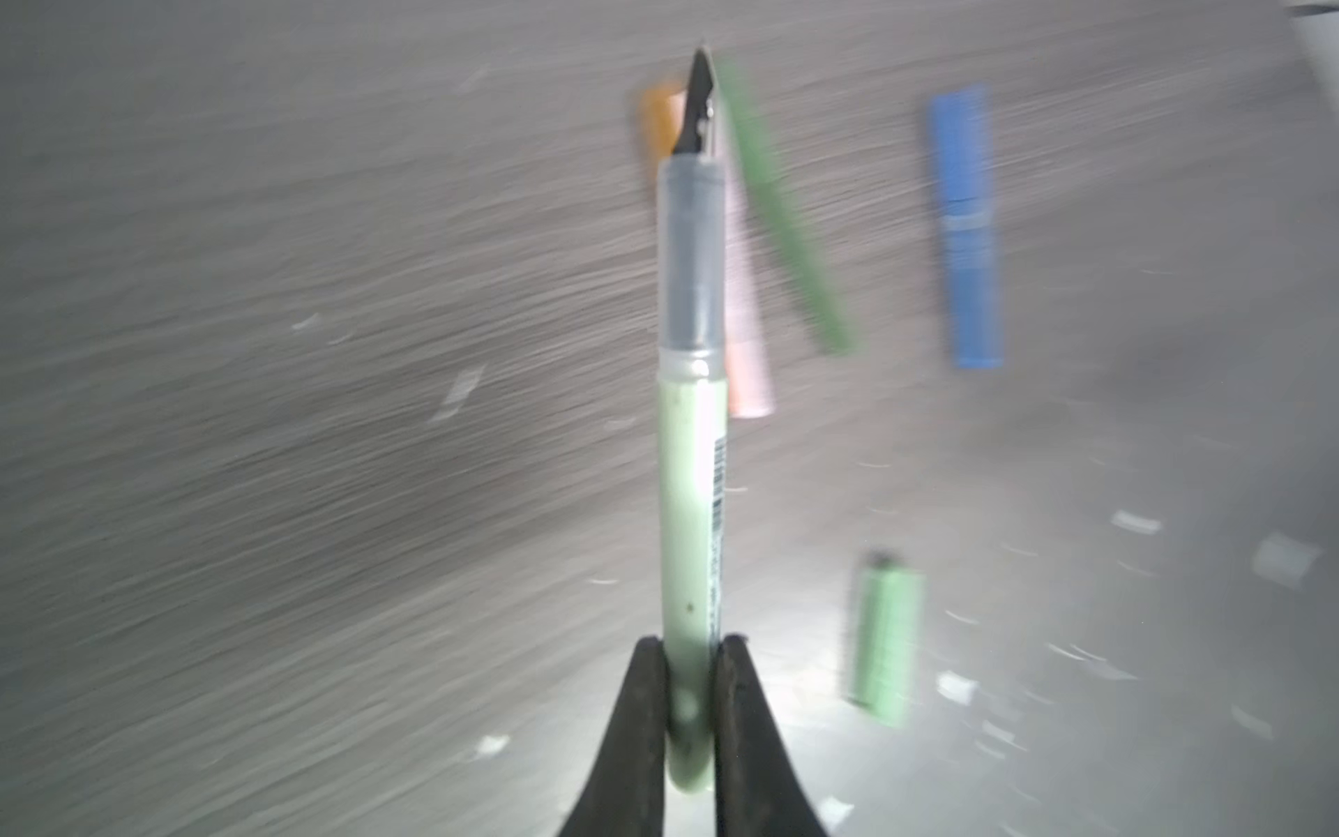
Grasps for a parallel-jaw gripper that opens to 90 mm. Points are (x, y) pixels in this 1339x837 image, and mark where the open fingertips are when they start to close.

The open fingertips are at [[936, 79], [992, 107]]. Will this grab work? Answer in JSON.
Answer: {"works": false, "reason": "misses"}

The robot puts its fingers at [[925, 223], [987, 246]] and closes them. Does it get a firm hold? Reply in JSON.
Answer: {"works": true}

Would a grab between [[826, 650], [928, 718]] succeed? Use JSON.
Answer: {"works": true}

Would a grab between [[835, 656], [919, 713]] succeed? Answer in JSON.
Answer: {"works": true}

